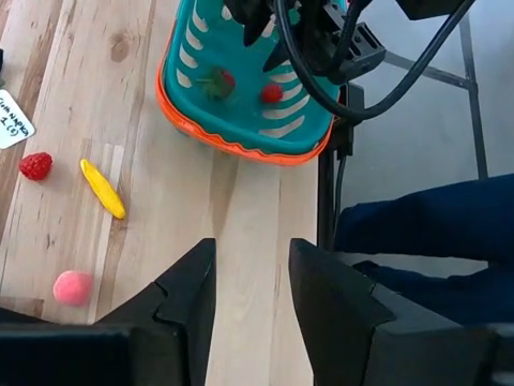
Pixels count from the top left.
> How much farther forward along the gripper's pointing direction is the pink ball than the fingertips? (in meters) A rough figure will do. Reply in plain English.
Roughly 0.16 metres ahead of the tips.
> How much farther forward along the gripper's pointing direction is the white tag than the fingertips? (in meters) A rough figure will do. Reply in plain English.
Roughly 0.23 metres ahead of the tips.
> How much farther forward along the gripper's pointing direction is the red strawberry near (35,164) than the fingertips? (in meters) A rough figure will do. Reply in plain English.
Roughly 0.20 metres ahead of the tips.
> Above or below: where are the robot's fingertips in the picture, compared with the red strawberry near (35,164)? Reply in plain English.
In the picture, the robot's fingertips are below the red strawberry near (35,164).
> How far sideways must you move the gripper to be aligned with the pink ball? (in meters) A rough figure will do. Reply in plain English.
Looks like 0.14 metres to the left.
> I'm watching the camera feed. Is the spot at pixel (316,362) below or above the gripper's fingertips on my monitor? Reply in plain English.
The spot at pixel (316,362) appears below the gripper's fingertips in the camera image.
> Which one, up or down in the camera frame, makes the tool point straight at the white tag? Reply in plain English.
Shift up, then it points at the white tag.
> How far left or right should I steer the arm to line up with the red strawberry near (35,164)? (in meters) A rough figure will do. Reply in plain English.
Something like 0.18 metres to the left.
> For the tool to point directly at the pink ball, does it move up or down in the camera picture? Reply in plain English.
Shift down.
